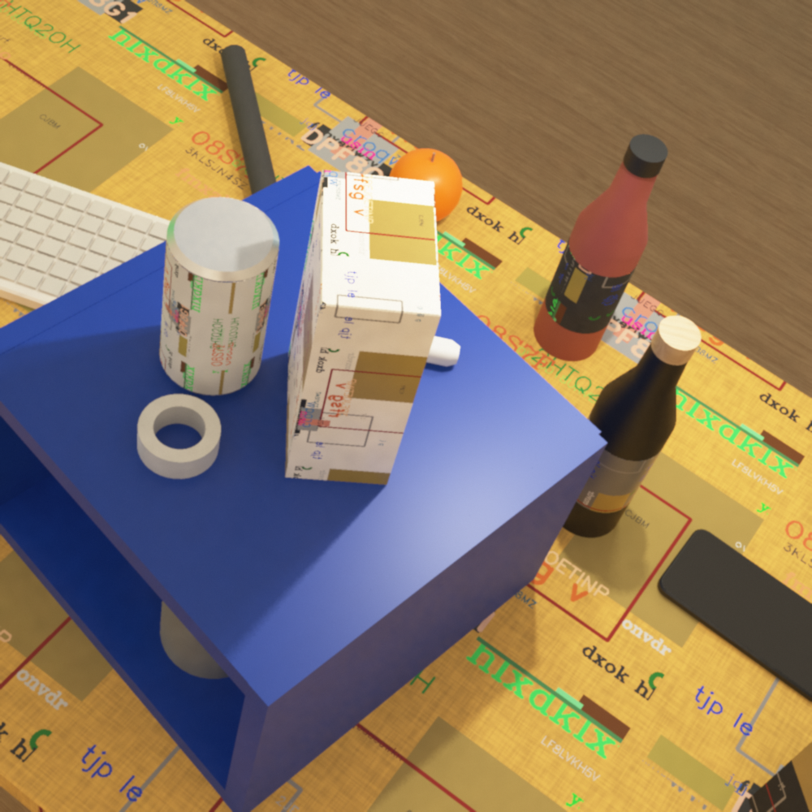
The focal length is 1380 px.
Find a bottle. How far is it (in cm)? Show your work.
Location: (600, 256)
Edge pixels: (572, 232), (637, 262)
Size in pixels = √((637 - 572)² + (262 - 232)²) = 72 px
Actual size ≈ 5.8 cm
Distance = focal length × actual size / size in pixels = 1380 × 5.8 / 72 = 111.2 cm
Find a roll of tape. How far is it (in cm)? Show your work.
Location: (178, 414)
Edge pixels: (179, 394), (179, 478)
Size in pixels = 478 - 394 = 84 px
Actual size ≈ 5.4 cm
Distance = focal length × actual size / size in pixels = 1380 × 5.4 / 84 = 88.7 cm
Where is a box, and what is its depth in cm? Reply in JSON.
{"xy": [361, 326], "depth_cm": 74.4}
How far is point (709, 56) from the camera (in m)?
2.822
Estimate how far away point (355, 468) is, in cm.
85.9
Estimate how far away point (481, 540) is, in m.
0.865
